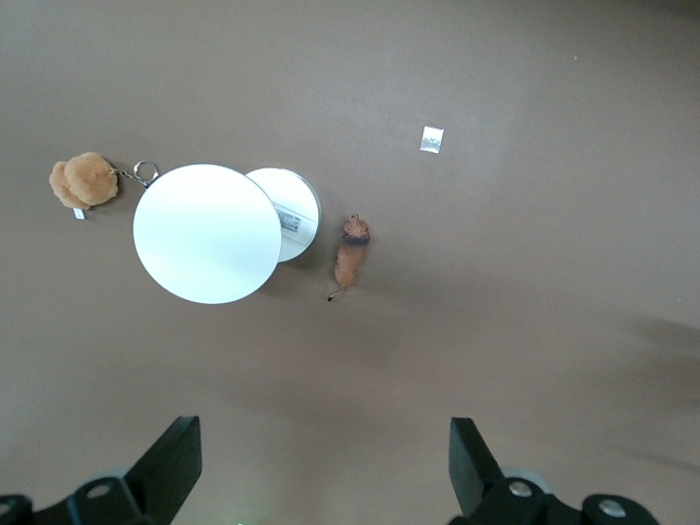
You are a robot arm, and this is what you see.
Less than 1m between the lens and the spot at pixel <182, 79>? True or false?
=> True
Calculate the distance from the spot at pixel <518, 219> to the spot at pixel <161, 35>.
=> Around 0.502m, point to point.
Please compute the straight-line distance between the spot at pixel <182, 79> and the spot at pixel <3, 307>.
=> I get 0.414m.
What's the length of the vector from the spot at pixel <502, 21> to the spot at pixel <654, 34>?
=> roughly 0.180m
